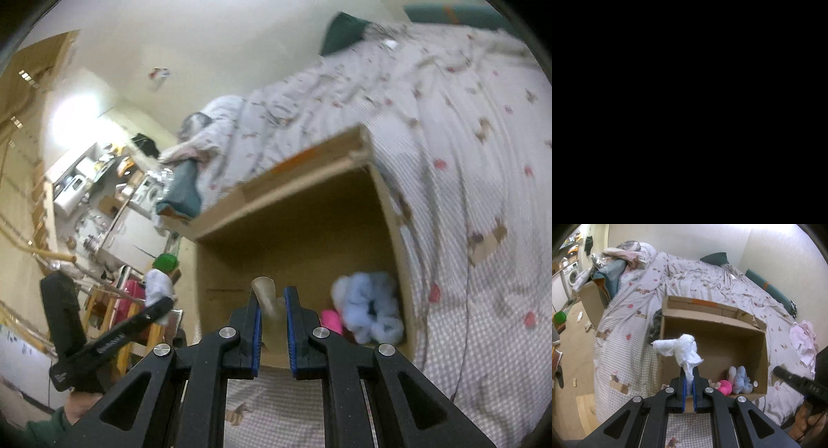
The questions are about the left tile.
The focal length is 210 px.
<question>How far apart are the blue plush at (369, 310) and point (398, 125) in real space, point to point in inches?</question>
<answer>about 14.7 inches</answer>
<question>Depth of point (357, 291) from the viewer in inches?</question>
<answer>about 8.5 inches</answer>
<question>What's the z-distance of point (362, 213) from the camera in inches?</question>
<answer>about 10.8 inches</answer>
<question>Which is farther away in this picture, point (156, 208) or point (350, 179)?</question>
<answer>point (156, 208)</answer>
<question>whats closer to the camera point (393, 97) or the blue plush at (369, 310)</question>
<answer>the blue plush at (369, 310)</answer>
<question>how far point (362, 213) from point (350, 179)
In inches, please.</question>
<answer>about 3.3 inches</answer>
